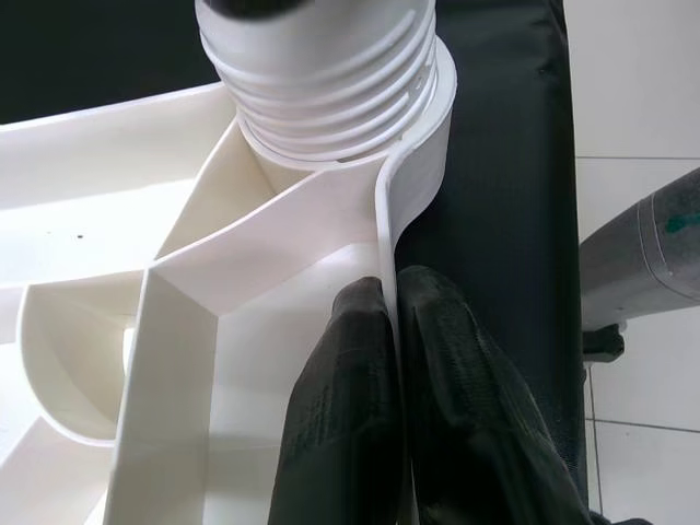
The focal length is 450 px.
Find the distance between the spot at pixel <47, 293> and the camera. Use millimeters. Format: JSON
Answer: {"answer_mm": 137}
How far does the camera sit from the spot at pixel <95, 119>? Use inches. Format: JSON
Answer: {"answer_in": 5.8}
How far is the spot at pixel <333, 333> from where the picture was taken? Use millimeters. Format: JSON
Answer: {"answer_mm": 71}
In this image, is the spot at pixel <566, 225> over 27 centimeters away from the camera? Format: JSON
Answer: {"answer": false}
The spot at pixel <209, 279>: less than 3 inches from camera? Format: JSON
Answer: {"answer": false}
